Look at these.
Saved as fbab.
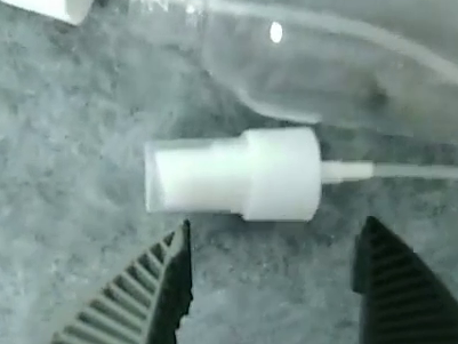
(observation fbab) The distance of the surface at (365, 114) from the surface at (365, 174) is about 0.015 m.
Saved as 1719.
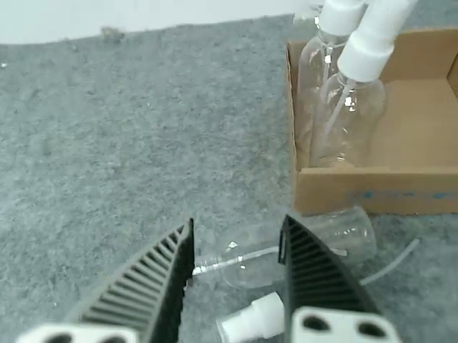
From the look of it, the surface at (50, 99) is 0.351 m from the camera.
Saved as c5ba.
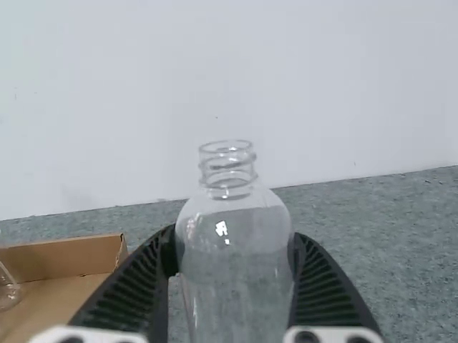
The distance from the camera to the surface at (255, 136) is 0.520 m.
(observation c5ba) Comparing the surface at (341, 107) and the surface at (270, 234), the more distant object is the surface at (341, 107).
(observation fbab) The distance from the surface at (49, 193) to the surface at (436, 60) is 0.104 m.
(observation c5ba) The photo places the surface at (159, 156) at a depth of 0.507 m.
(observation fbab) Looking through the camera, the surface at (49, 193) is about 0.135 m away.
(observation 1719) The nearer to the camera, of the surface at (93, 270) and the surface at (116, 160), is the surface at (93, 270).
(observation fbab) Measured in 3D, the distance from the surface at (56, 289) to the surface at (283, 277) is 0.062 m.
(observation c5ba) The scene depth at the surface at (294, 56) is 0.474 m.
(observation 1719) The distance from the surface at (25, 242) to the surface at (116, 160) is 0.095 m.
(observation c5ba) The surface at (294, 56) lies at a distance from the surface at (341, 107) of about 0.117 m.
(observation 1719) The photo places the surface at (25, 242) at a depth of 0.249 m.
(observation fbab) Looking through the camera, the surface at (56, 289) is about 0.142 m away.
